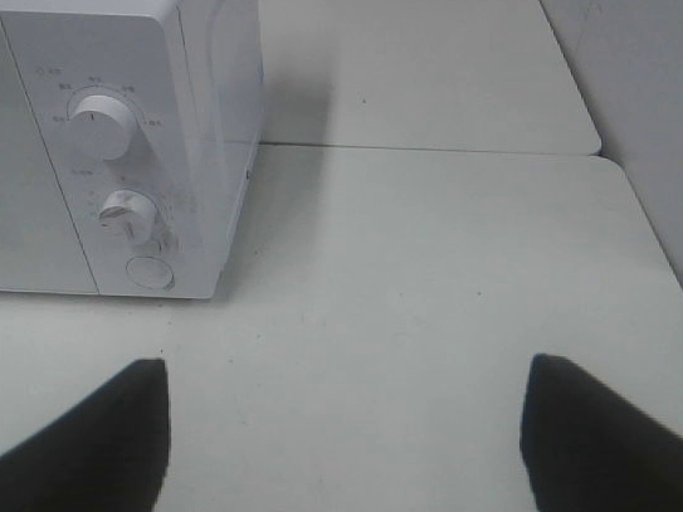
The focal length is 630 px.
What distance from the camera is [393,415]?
0.457 meters

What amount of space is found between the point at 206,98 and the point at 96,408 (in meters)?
0.386

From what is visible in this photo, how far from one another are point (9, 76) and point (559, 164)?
536 millimetres

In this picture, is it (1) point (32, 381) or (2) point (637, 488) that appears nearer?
(2) point (637, 488)

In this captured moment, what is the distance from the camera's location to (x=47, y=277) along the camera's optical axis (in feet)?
1.650

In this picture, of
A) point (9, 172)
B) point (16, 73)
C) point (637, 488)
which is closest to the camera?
point (637, 488)

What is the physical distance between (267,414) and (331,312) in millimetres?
106

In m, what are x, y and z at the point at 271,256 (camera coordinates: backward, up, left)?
(-0.575, 0.000, 0.064)

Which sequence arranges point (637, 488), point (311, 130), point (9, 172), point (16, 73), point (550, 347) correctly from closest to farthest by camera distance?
1. point (637, 488)
2. point (16, 73)
3. point (9, 172)
4. point (550, 347)
5. point (311, 130)

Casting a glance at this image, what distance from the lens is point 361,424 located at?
1.481ft

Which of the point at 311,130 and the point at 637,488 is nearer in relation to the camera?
the point at 637,488

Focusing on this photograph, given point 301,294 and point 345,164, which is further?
point 345,164

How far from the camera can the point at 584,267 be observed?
0.571 m

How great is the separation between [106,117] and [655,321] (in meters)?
0.449

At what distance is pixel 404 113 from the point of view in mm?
752

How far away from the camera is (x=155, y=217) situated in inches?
17.54

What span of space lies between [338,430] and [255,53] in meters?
0.400

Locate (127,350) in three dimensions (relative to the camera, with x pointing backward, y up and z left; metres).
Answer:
(-0.497, -0.074, 0.167)

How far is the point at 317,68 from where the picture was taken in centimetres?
83.1

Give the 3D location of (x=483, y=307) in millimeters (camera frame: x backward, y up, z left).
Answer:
(-534, -44, -121)

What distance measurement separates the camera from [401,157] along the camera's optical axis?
27.14 inches

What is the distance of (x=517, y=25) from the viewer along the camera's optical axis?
3.058 feet

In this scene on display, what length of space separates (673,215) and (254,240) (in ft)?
1.274
